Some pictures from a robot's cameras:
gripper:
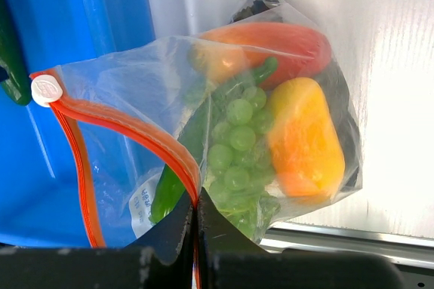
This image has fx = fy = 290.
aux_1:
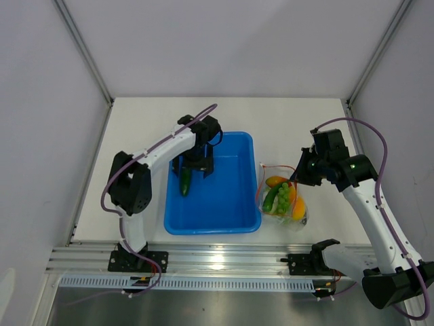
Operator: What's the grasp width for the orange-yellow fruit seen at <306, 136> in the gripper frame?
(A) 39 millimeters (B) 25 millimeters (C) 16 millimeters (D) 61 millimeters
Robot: D
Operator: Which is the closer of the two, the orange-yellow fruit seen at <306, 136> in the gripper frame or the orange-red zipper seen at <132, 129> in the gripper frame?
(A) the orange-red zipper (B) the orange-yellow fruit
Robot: A
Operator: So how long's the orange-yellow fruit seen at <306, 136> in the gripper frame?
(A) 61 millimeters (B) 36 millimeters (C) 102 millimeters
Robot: C
